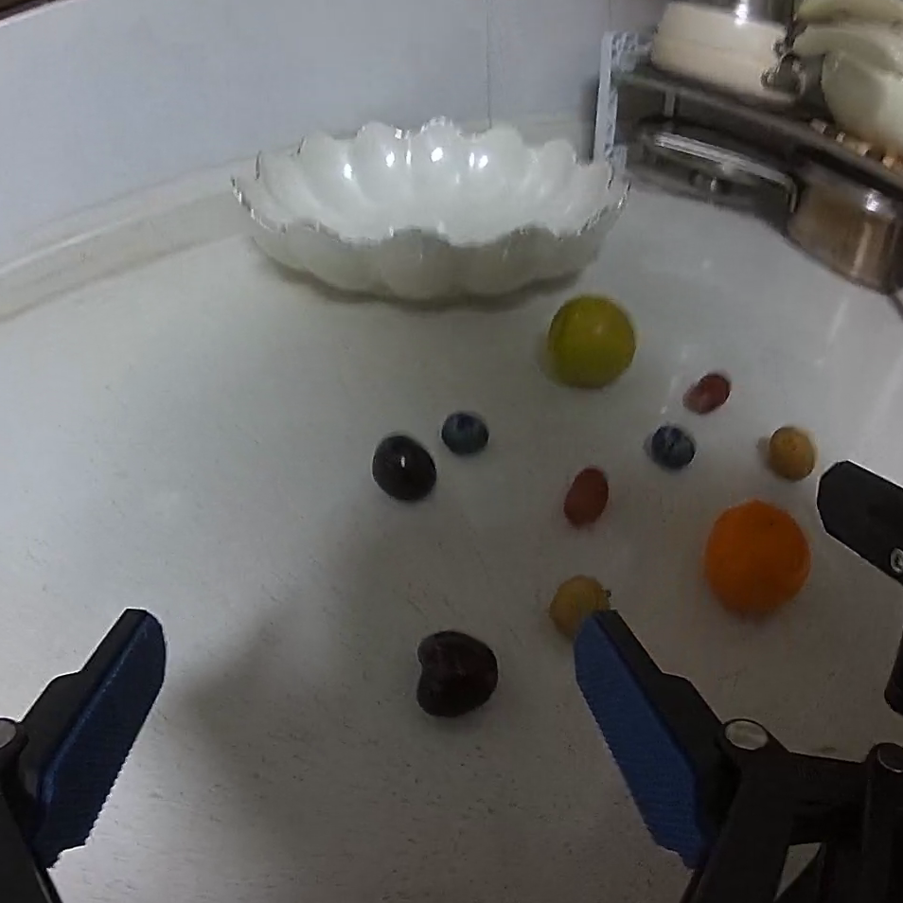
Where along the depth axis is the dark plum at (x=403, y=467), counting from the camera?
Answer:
about 24.3 cm
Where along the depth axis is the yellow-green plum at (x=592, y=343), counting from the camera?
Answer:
about 27.6 cm
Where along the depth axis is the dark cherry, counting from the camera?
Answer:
about 17.5 cm
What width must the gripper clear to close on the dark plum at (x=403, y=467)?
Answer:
about 3.1 cm
